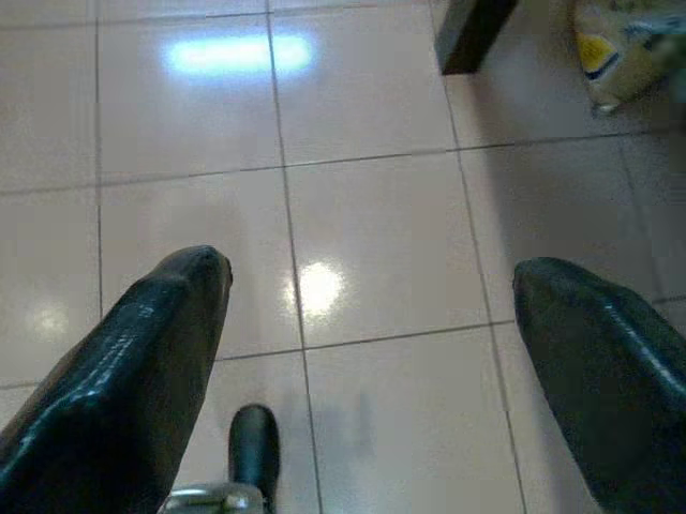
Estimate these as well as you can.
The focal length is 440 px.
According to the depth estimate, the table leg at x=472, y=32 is 65.6 centimeters from the camera.
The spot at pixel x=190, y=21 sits 75.4 centimeters from the camera.
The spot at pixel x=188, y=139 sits 71.0 centimeters from the camera.
